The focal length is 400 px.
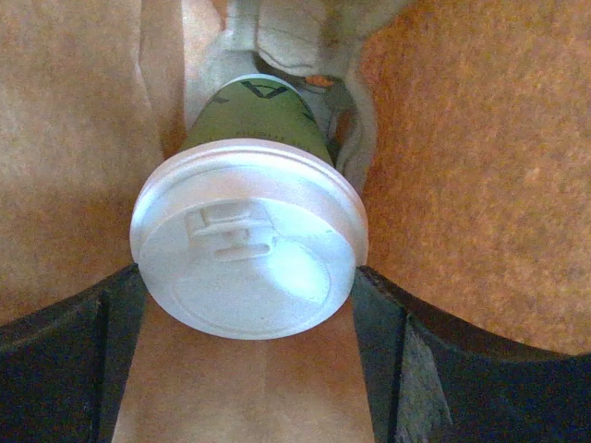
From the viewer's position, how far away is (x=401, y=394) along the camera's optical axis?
9.6cm

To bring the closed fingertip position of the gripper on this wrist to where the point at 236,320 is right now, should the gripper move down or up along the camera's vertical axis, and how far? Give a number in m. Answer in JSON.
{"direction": "down", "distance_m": 0.018}

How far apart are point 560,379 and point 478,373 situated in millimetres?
16

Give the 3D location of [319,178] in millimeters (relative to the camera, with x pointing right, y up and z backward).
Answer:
(7, 14, -130)

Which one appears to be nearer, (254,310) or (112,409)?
(112,409)

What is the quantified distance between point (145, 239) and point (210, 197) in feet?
0.091

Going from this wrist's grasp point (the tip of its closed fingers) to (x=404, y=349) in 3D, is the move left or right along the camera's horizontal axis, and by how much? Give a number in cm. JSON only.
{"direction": "right", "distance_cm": 4.3}

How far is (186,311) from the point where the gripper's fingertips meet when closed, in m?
0.026

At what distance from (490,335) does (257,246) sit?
0.071 meters

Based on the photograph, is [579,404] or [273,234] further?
[273,234]

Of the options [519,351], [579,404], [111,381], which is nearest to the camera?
[579,404]

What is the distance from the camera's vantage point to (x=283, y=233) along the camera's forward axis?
0.127 metres

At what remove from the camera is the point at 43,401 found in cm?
7.4

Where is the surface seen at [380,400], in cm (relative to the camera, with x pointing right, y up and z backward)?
(2.4, -5.0, -11.2)

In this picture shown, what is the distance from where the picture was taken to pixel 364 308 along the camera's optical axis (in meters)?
0.129

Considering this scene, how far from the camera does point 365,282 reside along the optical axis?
12.8cm

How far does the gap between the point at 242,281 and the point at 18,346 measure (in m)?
0.076

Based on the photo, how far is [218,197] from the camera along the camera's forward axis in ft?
0.389

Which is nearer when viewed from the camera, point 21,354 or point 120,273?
point 21,354

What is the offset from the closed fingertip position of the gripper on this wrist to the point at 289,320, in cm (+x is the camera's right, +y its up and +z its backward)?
(1.6, -1.8, -0.1)

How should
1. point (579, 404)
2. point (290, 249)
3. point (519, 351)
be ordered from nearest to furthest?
point (579, 404) < point (519, 351) < point (290, 249)

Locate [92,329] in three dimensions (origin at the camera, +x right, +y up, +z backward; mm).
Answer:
(-51, -27, -96)

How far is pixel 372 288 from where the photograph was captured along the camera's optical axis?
0.396 ft

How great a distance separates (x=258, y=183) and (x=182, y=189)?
0.95 inches

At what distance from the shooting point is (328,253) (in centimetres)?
13.2

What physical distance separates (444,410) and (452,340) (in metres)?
0.013

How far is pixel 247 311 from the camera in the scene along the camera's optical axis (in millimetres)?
146
